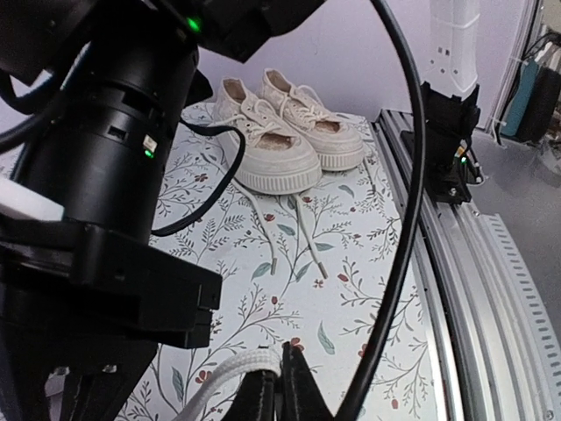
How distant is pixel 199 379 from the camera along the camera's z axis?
0.644ft

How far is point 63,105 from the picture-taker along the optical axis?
0.087 meters

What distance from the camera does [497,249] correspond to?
0.307m

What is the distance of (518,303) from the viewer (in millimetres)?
246

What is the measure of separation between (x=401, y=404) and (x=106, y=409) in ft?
0.671

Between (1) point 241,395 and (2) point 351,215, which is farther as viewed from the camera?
(2) point 351,215

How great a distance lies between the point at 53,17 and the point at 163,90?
5.3 cm

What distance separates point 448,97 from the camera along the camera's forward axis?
1.089 feet

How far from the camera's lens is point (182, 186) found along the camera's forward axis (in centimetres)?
37.1

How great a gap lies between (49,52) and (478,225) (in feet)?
1.460

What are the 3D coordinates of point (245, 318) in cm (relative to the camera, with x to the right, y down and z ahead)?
(-2.7, 9.5, 24.0)

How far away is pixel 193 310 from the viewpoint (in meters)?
0.084

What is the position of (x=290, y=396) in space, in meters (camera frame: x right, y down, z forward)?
(0.003, 0.048, 0.065)

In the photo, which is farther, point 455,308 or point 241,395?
point 455,308

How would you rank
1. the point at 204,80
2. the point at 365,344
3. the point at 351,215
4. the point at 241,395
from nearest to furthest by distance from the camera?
the point at 241,395
the point at 204,80
the point at 365,344
the point at 351,215

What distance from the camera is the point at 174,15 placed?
0.341ft

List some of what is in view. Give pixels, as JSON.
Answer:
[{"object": "white lace", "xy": [230, 375]}]

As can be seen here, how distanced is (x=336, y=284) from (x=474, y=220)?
23.2 cm
